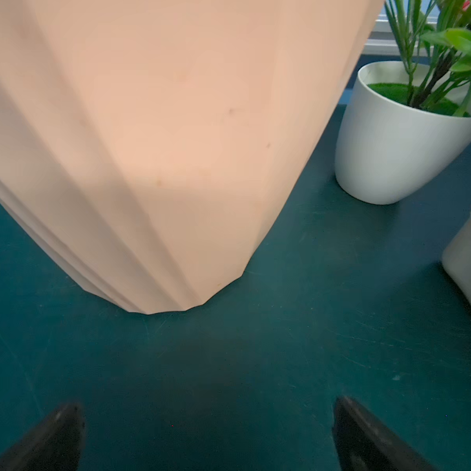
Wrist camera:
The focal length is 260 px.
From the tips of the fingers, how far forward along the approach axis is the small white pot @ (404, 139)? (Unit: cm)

Still 13.7 centimetres.

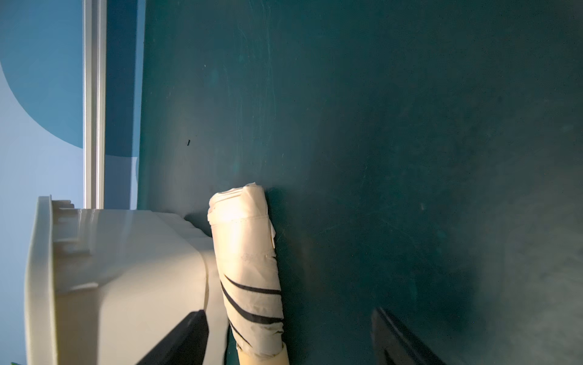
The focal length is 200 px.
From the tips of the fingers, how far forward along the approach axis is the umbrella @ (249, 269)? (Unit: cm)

Still 5.5 centimetres.

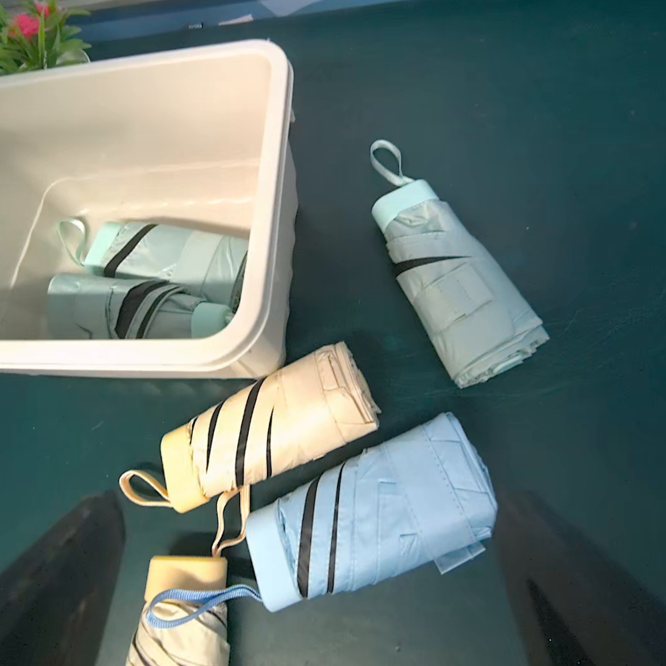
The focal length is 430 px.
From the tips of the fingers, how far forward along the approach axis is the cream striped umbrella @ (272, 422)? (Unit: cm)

Still 17.0 centimetres.

